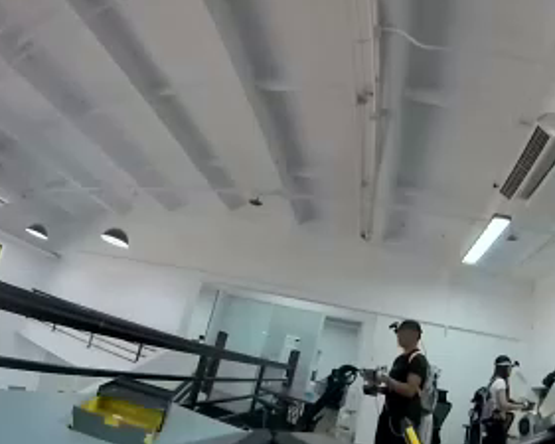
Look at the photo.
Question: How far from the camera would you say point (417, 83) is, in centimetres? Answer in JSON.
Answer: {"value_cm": 258.1}

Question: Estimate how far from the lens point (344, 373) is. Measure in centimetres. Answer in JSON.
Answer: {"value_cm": 221.0}

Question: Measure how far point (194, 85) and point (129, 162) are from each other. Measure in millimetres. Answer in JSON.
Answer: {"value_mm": 1925}

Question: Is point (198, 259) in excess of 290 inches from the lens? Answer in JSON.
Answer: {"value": false}

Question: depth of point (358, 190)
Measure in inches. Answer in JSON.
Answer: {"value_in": 165.5}

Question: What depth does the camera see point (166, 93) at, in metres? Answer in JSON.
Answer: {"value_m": 3.542}

